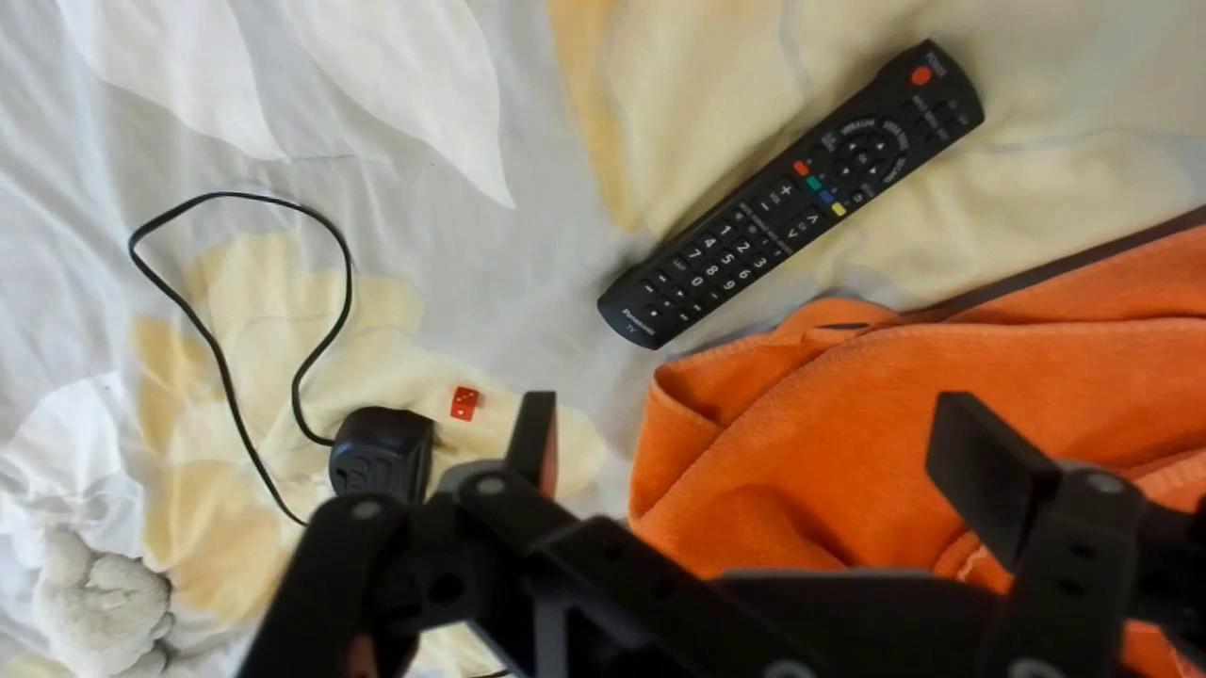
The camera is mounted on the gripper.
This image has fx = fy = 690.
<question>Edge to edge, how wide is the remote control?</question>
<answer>4.4 centimetres</answer>
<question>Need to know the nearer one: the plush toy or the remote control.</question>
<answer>the remote control</answer>
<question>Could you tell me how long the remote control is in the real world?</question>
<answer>21.2 centimetres</answer>
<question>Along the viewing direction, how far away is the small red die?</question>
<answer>46.0 centimetres</answer>
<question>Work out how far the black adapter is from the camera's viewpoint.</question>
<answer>46.9 centimetres</answer>
